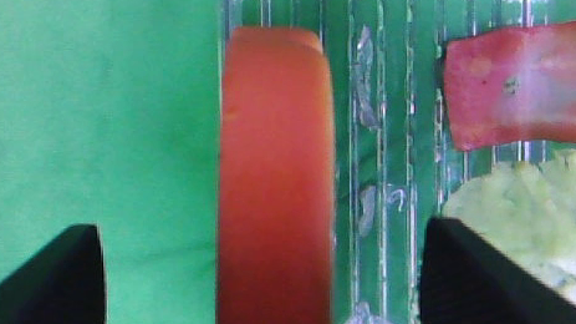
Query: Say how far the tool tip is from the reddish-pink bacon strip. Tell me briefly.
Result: My estimate: 14.8 cm.
